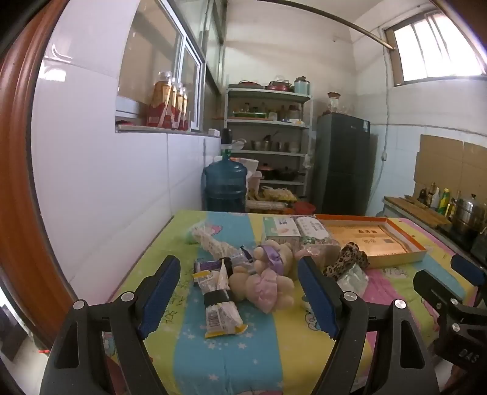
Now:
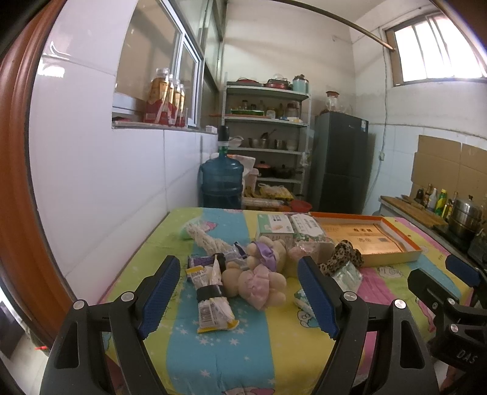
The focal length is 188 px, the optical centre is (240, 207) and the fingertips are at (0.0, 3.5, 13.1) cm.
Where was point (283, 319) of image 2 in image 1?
[291, 323]
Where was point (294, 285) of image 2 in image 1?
[301, 288]
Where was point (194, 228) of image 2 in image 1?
[200, 232]
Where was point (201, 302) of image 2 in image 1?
[208, 307]
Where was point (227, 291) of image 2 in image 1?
[235, 295]
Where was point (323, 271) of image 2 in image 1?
[330, 273]
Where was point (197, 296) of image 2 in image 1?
[205, 301]
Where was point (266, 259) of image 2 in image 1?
[273, 263]
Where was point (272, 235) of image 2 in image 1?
[278, 238]
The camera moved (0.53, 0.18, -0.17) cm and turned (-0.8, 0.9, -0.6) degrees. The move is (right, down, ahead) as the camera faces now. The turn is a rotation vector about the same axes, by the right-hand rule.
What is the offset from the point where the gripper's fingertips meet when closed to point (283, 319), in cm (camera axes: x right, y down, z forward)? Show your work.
Match in image 1: (291, 323)
Lens distortion: too large to triangulate
Depth by eye ≈ 23.0 cm
Right of the camera ≈ 6.3 cm
Down from the camera ≈ 16.1 cm
Offset = (right, down, depth) - fingertips = (6.3, 16.1, 23.0) - (0.0, 3.5, 13.1) = (6.3, 12.6, 9.9) cm
If I closed now, would that point be between the fingertips? no
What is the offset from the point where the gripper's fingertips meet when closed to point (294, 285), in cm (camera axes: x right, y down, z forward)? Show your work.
Match in image 1: (301, 288)
Lens distortion: too large to triangulate
Depth by eye ≈ 29.7 cm
Right of the camera ≈ 9.5 cm
Down from the camera ≈ 13.5 cm
Offset = (right, down, depth) - fingertips = (9.5, 13.5, 29.7) - (0.0, 3.5, 13.1) = (9.5, 10.0, 16.6) cm
If I closed now, would that point be between the fingertips? no
